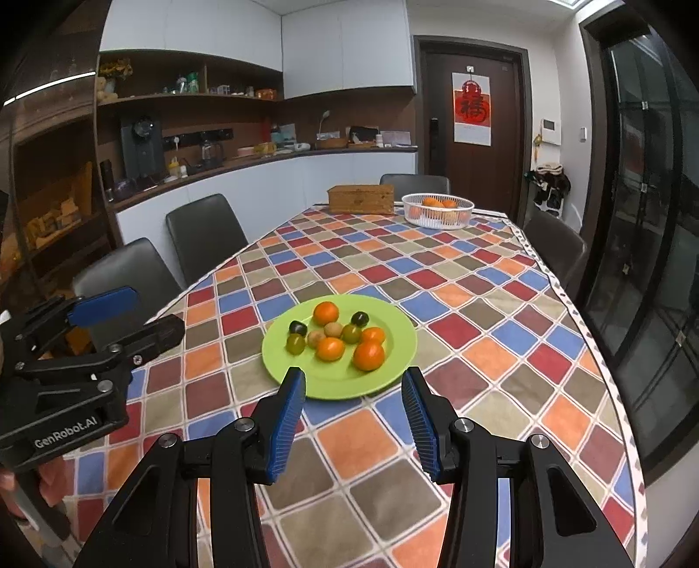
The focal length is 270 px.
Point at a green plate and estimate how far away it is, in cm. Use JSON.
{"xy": [328, 381], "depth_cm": 32.3}
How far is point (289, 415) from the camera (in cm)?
9.1
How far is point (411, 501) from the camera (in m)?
0.197
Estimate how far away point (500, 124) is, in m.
1.700
